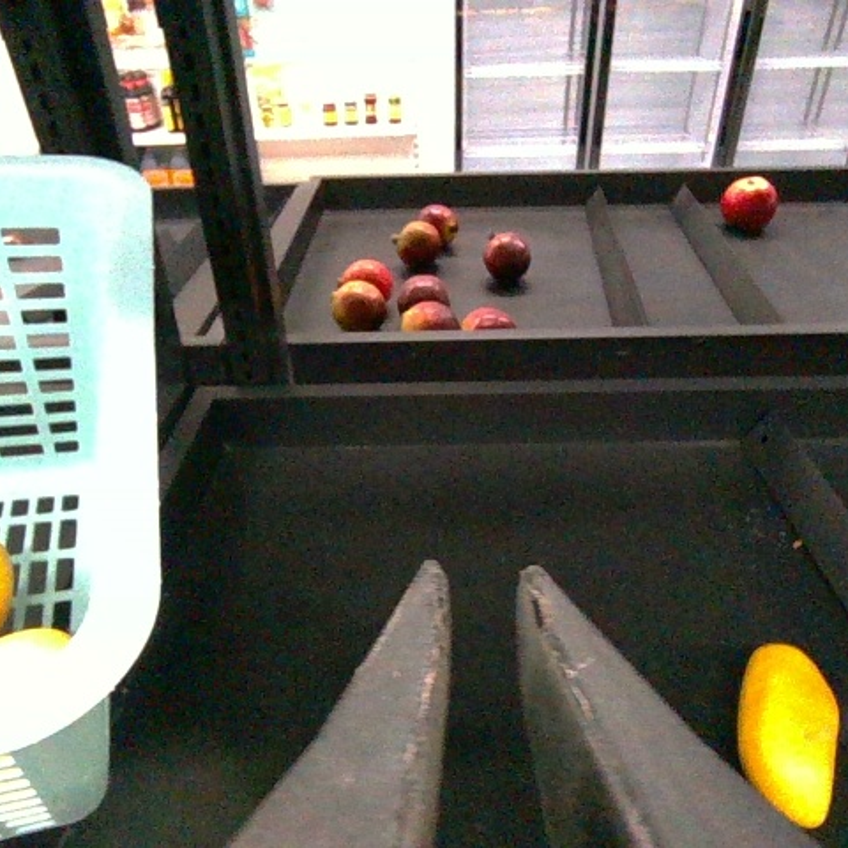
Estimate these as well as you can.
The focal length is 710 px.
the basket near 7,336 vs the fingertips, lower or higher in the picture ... higher
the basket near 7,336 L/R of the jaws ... left
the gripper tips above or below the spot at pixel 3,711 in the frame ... above
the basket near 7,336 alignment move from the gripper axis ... left 22.3 cm; down 6.8 cm
